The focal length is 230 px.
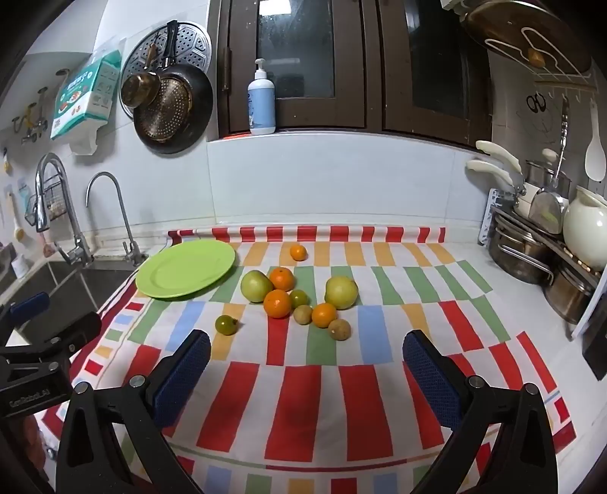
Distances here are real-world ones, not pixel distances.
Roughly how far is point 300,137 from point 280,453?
0.528m

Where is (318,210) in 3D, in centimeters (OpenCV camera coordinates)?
(2.6, -11.8, 53.5)

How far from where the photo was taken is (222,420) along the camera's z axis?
189mm

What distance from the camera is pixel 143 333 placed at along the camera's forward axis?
0.924 ft

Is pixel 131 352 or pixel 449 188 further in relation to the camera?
pixel 449 188

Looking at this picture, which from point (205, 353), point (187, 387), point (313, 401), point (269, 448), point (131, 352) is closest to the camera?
point (187, 387)

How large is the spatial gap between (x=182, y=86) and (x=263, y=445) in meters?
0.612

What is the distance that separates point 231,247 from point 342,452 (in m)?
0.433

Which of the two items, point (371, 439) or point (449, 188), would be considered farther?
point (449, 188)

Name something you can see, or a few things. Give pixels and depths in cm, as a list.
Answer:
- plate (185, 274): 42.4 cm
- cloth (342, 399): 21.6 cm
- fruits (300, 296): 34.0 cm

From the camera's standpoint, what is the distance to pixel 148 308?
331mm

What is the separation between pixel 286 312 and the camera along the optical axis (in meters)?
0.319

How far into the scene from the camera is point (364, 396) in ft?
0.711

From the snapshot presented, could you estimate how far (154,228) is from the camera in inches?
21.77

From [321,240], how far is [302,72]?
0.427 metres

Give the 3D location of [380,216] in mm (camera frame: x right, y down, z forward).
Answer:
(175, -109, 535)

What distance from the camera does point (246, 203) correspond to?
52.9cm

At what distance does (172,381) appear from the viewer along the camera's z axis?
6.6 centimetres
